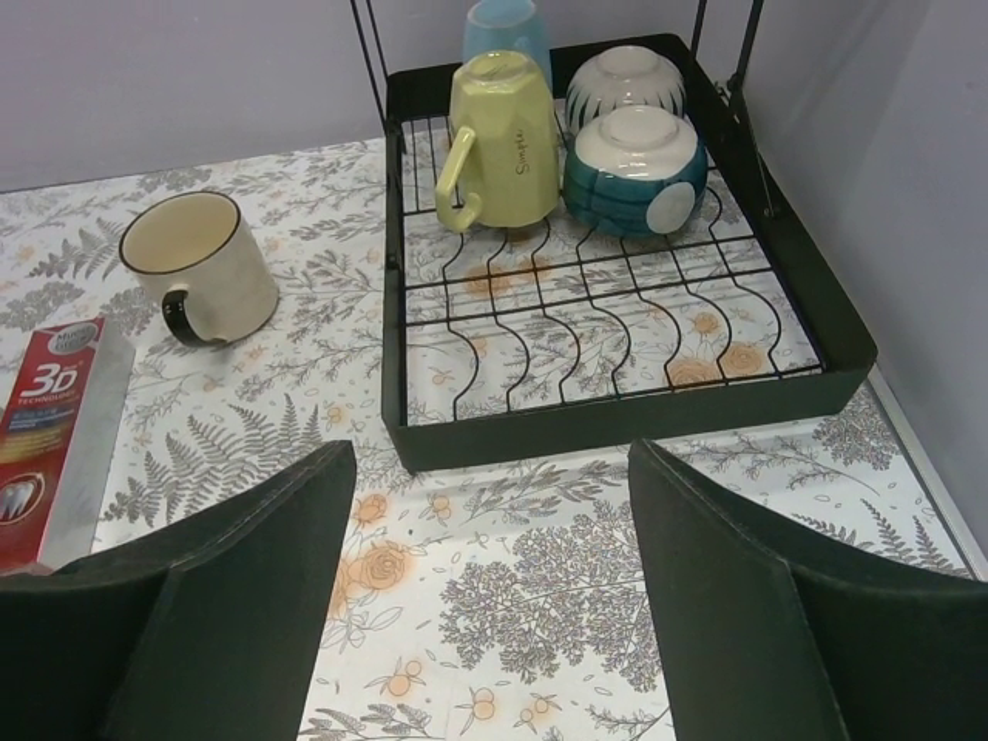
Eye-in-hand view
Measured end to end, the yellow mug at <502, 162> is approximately 0.12m.
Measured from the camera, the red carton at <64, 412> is 0.41m away.
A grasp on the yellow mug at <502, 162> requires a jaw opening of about 0.08m.
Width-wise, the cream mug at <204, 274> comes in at 0.08m.
